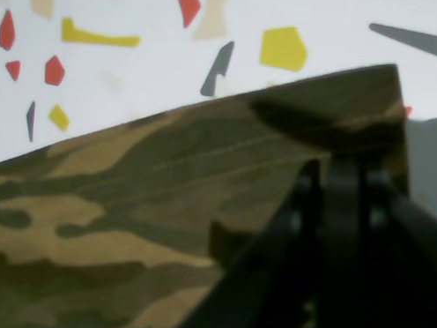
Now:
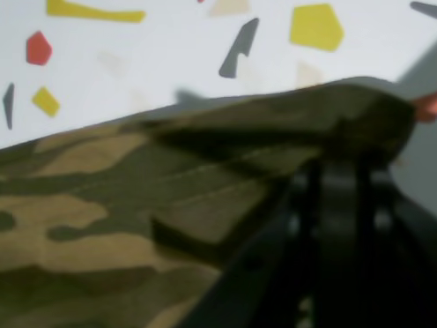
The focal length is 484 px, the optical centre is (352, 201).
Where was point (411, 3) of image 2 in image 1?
[369, 25]
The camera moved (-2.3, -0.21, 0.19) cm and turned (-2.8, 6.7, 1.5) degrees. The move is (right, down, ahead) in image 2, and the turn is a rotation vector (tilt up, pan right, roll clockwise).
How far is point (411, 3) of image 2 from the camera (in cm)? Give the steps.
Same point in image 1: (369, 25)
Lens distortion: small
Corrected for the turn = (369, 25) rotated by (2.8, -6.7, -1.5) degrees = (307, -3)
Shift in x = 307 − 411 = -104 px
Pixels from centre = 307 − 352 = -45 px
Depth = (focal length × move right − pixels from centre × move ahead) ÷ shift = (484 × (-2.3) − (-45) × 0.19) ÷ (-104) = (-1113.2 − (-8.55)) ÷ (-104) = -1104.65 ÷ (-104) = 10.6 cm
